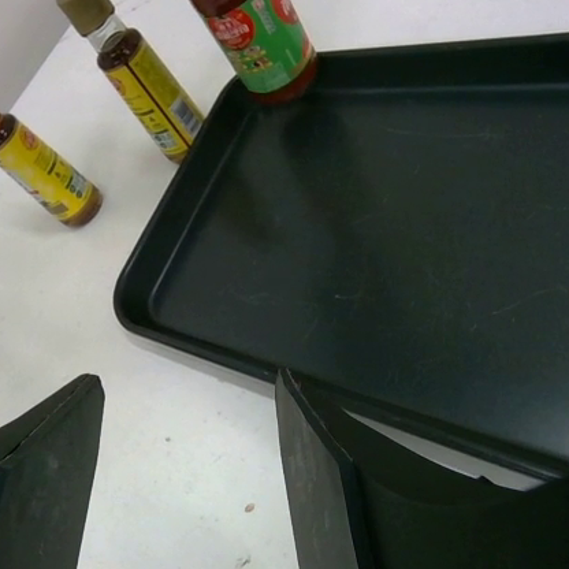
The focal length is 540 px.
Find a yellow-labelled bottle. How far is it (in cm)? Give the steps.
Position in the image: (56, 185)
Opposite edges: (1, 166), (30, 133)
Apparent size = √((30 − 1)² + (166 − 133)²) = 44 px
Real size ≈ 3.4 cm
Depth = focal length × real size ÷ apparent size = 540 × 3.4 ÷ 44 = 41.7 cm
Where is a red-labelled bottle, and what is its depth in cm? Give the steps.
Position in the image: (250, 15)
Opposite edges: (221, 47), (296, 13)
Apparent size = √((296 − 221)² + (47 − 13)²) = 82 px
Real size ≈ 5.1 cm
Depth = focal length × real size ÷ apparent size = 540 × 5.1 ÷ 82 = 33.6 cm
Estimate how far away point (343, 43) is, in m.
0.415
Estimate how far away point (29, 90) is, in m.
0.663
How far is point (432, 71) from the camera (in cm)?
34.4
